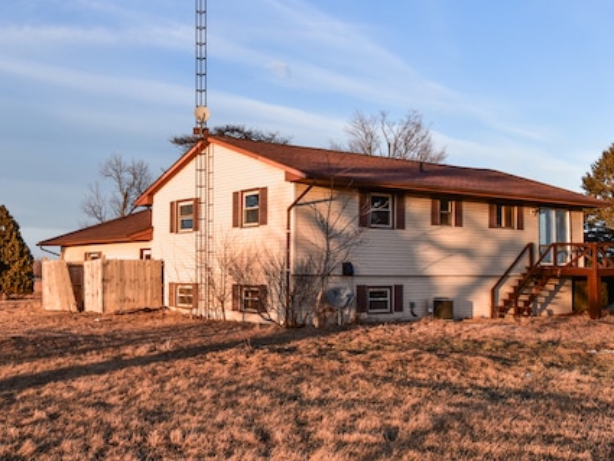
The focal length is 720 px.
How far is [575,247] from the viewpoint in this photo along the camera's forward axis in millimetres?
23714

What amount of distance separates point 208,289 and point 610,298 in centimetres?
1512

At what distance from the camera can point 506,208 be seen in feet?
73.4

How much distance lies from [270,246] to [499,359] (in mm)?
7691

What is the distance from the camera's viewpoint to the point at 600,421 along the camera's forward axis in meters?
7.61

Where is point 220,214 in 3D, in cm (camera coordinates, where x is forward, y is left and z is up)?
(2063, 250, 46)

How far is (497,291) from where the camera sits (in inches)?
872

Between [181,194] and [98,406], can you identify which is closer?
[98,406]

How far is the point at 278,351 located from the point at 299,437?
6.20 m

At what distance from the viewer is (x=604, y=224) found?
107 feet

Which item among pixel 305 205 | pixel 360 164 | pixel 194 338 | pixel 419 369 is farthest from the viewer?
pixel 360 164

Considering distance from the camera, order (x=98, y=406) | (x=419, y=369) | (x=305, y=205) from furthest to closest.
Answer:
1. (x=305, y=205)
2. (x=419, y=369)
3. (x=98, y=406)

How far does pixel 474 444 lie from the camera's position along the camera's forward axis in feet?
21.3

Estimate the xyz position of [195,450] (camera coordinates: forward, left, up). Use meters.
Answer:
(6.16, 0.96, -1.90)

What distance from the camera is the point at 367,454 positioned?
20.0ft

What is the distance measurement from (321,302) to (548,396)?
370 inches

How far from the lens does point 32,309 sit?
978 inches

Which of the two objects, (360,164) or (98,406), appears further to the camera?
(360,164)

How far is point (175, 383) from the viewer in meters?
9.44

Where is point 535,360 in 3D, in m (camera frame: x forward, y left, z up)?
(12.35, -3.84, -2.19)

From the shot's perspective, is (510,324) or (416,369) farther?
(510,324)

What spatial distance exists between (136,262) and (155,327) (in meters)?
5.39

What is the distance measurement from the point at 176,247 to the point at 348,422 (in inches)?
623
